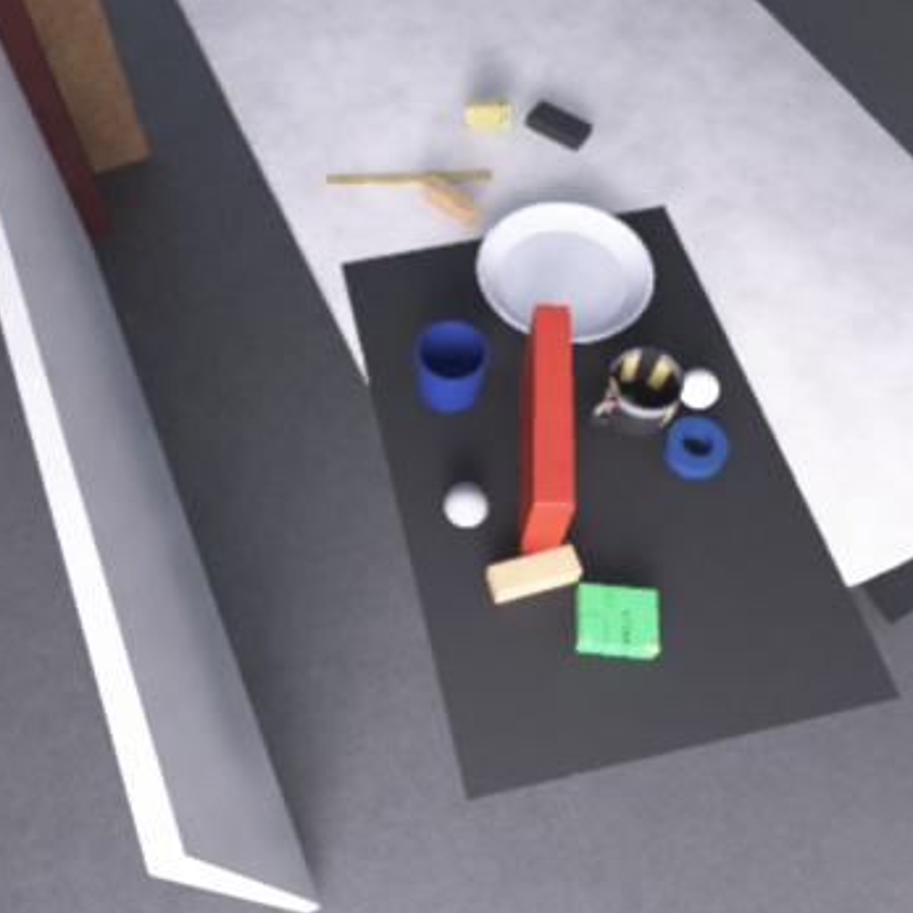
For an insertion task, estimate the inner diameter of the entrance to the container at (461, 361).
68 millimeters
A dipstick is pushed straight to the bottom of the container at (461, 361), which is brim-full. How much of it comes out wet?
65 millimeters
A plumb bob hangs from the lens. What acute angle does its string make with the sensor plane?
64 degrees
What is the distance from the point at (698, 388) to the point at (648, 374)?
55 millimeters
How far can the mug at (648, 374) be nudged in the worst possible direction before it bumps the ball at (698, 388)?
10 millimeters
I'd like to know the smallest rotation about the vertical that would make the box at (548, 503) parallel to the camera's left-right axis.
87 degrees
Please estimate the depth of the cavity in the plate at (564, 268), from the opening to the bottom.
20 millimeters
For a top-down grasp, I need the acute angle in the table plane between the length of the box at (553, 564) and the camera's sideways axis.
17 degrees
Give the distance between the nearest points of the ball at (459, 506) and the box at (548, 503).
34 millimeters
